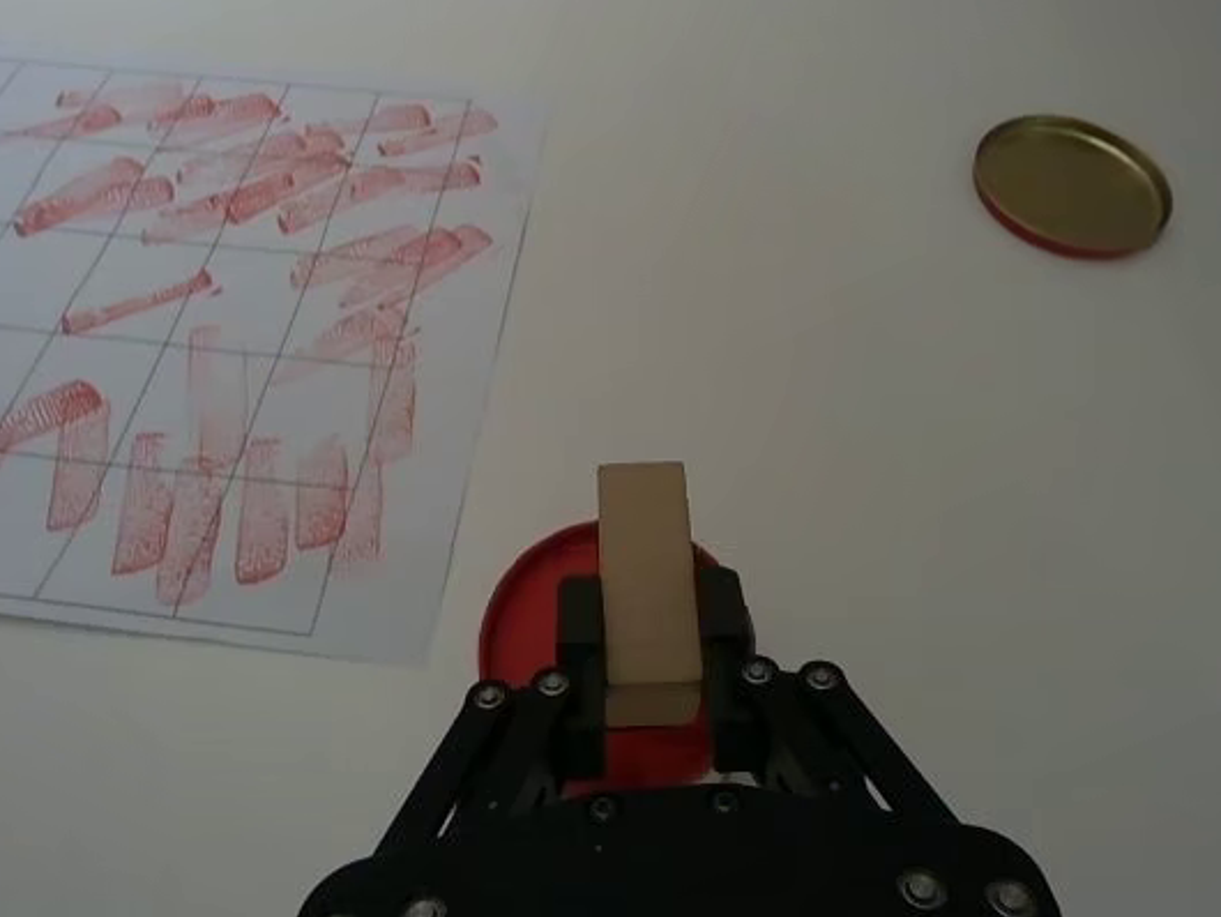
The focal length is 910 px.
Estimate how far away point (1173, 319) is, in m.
0.283
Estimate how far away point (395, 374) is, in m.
0.257
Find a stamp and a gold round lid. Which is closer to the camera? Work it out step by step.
Stamp: at (646, 584), depth ≈ 16.5 cm
Gold round lid: at (1070, 187), depth ≈ 30.7 cm
Compare the depths: 16.5 < 30.7
Answer: stamp
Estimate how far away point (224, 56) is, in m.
0.328
